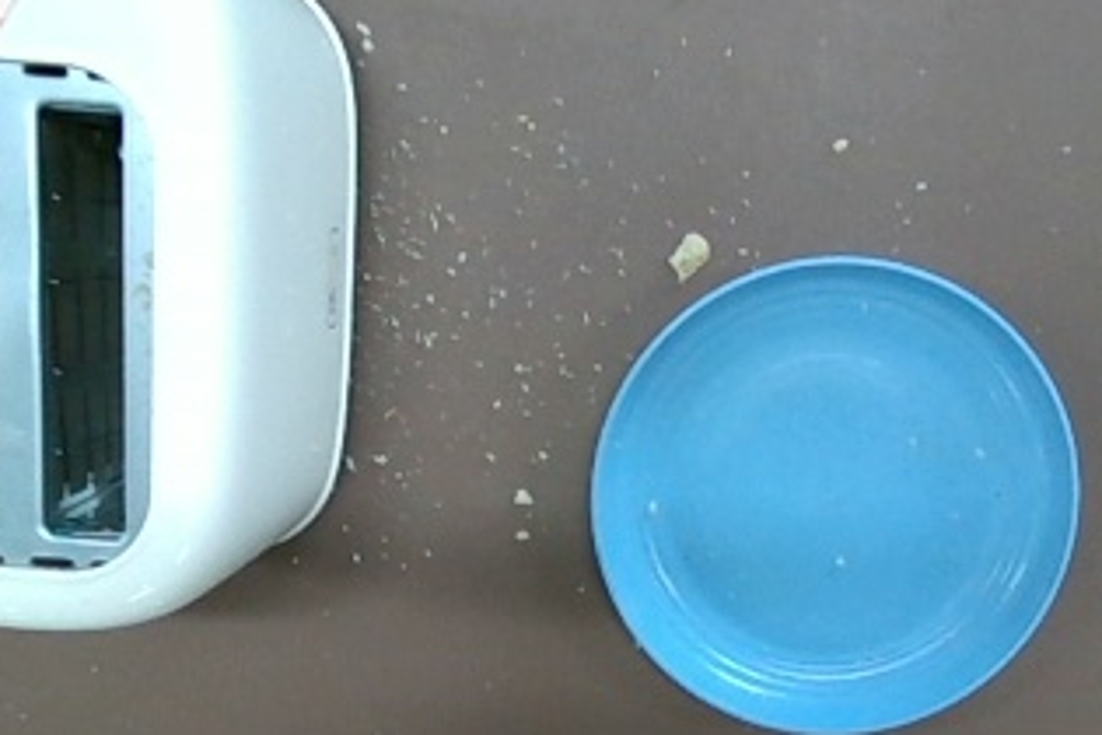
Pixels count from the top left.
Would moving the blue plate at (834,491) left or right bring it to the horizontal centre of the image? left
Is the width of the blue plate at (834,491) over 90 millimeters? yes
